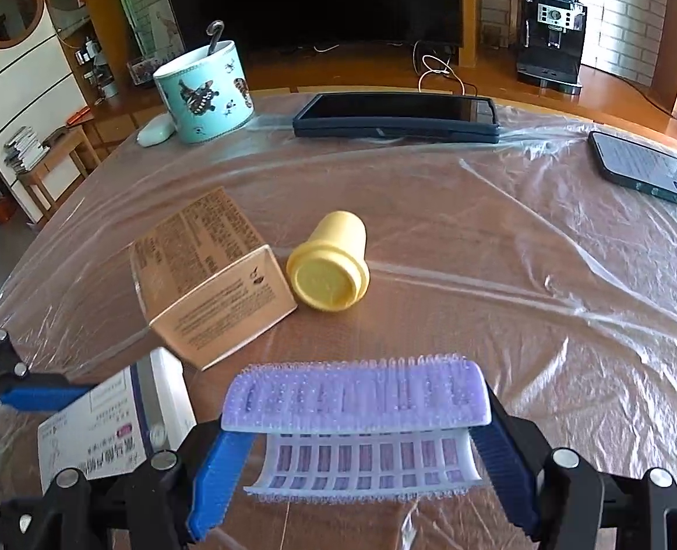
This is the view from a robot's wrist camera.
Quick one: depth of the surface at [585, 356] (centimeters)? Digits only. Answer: 12.9
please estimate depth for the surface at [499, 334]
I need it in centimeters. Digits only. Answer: 14.5
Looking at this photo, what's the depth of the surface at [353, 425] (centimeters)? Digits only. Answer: 8.2
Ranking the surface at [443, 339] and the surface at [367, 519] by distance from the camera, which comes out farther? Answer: surface at [443, 339]
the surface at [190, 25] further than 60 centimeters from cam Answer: Yes
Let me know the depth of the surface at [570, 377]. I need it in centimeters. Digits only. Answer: 12.5
